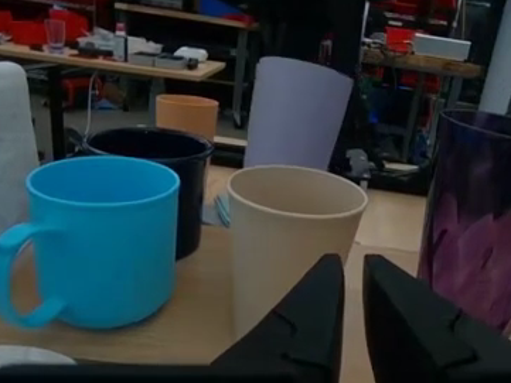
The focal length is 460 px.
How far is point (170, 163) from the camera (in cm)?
33.8
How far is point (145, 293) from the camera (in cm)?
29.0
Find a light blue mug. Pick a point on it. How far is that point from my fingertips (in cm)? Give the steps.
Where the fingertips would meet: pixel (360, 280), depth ≈ 11.0 cm
Light blue mug: pixel (99, 229), depth ≈ 25.3 cm
Forward = object depth - fingertip depth = 25.3 - 11.0 = 14.3 cm
Right of the fingertips ≈ -13.1 cm
Down from the fingertips ≈ -0.3 cm
Straight-line distance = sqrt(forward^2 + right^2 + down^2) = sqrt(14.3^2 + (-13.1)^2 + (-0.3)^2) = 19.4 cm
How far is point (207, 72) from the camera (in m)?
2.472
